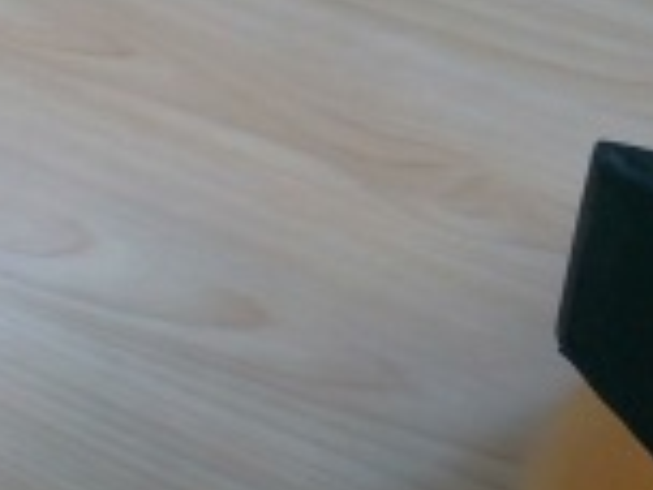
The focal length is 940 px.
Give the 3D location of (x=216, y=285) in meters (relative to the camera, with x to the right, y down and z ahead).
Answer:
(-0.028, 0.010, 0.242)

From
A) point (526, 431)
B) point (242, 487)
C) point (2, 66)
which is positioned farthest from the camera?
point (2, 66)

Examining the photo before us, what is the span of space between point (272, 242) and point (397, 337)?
39 millimetres

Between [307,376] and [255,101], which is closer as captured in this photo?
[307,376]

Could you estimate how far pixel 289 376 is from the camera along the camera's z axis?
235mm

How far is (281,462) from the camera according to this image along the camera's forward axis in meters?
0.224

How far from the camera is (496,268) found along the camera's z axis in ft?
0.857

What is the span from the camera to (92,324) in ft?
0.754

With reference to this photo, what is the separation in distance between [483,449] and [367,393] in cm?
2.8

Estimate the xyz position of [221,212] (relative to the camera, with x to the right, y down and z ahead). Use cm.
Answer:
(-2.9, -0.9, 25.2)

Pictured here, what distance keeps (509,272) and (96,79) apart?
0.410 ft

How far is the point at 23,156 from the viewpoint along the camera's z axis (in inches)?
9.77

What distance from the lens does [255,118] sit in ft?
0.884

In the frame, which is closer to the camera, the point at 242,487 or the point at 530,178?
the point at 242,487

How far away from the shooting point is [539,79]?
11.66 inches

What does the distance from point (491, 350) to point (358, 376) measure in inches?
1.37

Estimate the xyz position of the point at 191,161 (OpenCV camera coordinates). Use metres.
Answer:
(-0.038, -0.023, 0.258)

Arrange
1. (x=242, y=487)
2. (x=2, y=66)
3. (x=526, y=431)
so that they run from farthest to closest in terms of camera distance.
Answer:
1. (x=2, y=66)
2. (x=526, y=431)
3. (x=242, y=487)

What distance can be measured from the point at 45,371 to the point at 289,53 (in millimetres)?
122

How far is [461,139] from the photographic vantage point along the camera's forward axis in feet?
0.916

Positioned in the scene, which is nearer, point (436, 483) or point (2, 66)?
point (436, 483)

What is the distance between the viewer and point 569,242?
0.270 meters

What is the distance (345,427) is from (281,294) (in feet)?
0.119
